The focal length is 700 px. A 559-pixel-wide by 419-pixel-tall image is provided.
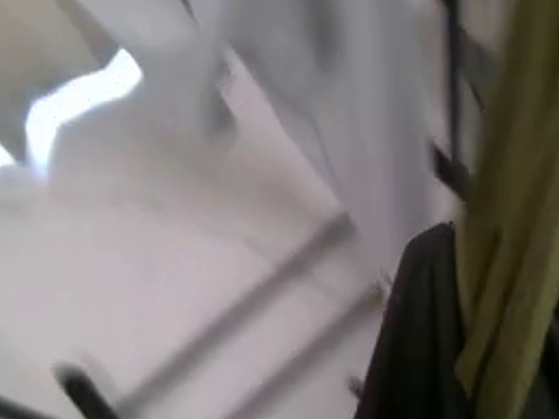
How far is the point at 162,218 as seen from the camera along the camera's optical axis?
1.348 metres

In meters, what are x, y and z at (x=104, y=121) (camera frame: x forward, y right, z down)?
(1.494, -0.340, -0.172)

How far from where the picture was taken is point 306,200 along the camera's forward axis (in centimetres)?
129.8

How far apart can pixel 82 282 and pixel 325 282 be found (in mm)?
440

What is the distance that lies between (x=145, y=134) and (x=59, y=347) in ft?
1.464

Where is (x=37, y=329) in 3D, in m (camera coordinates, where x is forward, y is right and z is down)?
(1.286, -0.413, 0.213)

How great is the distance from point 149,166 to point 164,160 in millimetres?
31

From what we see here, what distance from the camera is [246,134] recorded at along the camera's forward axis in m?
1.403

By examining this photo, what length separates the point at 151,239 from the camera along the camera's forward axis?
4.358 ft

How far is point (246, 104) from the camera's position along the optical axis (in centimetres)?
143.6

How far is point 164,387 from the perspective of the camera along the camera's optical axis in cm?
117.4

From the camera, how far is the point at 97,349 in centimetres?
123.9

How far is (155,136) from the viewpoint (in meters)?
1.446

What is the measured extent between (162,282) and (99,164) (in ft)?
0.998

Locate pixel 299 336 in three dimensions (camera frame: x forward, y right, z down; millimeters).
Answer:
(1167, 37, 213)

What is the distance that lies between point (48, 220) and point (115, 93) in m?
0.301

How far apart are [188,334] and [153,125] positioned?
1.496 feet

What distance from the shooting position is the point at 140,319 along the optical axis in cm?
125.0
